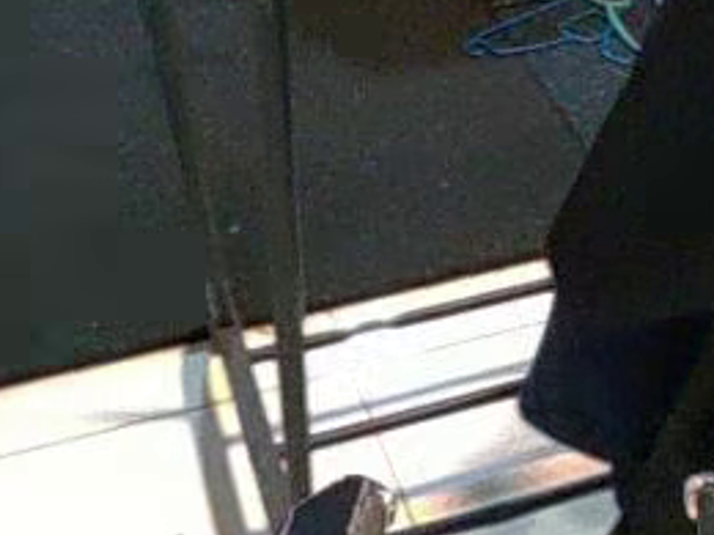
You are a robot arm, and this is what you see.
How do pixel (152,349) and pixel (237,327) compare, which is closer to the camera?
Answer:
pixel (237,327)
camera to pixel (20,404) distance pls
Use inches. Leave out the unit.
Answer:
43.8
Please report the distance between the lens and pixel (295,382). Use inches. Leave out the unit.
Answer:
26.0
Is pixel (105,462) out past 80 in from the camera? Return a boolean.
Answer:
false
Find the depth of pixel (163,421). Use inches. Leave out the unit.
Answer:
43.2
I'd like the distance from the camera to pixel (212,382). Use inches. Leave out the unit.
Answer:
44.5
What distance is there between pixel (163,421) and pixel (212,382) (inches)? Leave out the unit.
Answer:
2.6
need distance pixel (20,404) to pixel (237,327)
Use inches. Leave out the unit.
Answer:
10.0
